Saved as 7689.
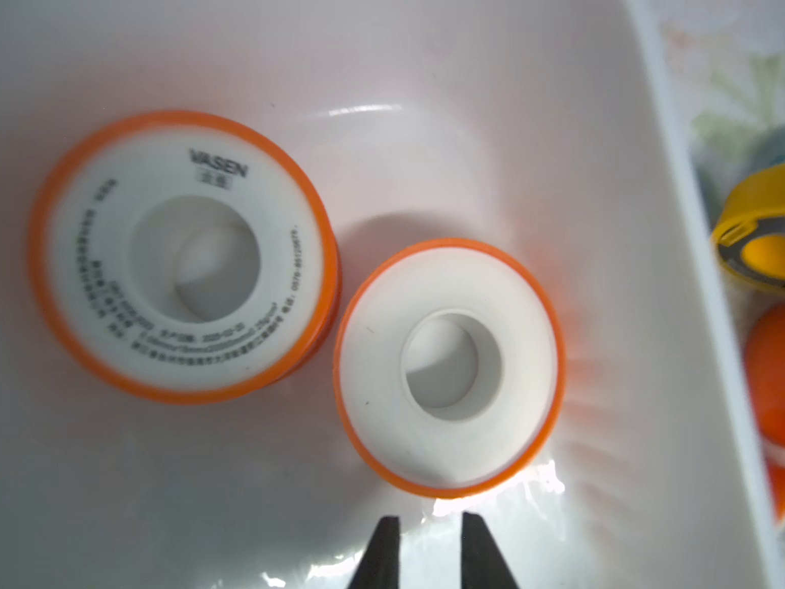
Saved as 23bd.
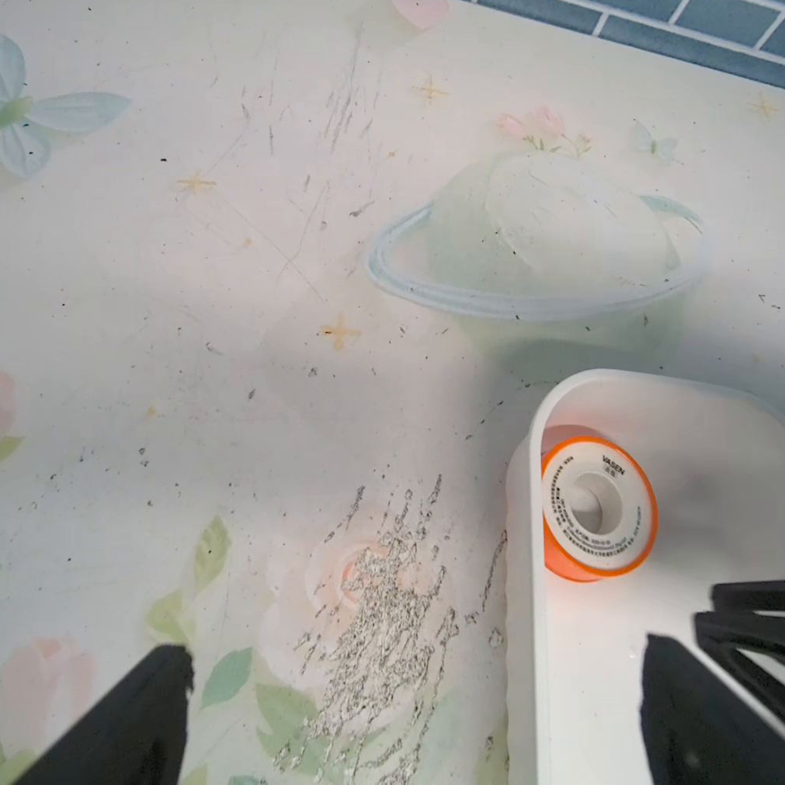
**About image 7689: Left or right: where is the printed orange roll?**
left

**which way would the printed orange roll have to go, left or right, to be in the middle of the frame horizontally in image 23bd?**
left

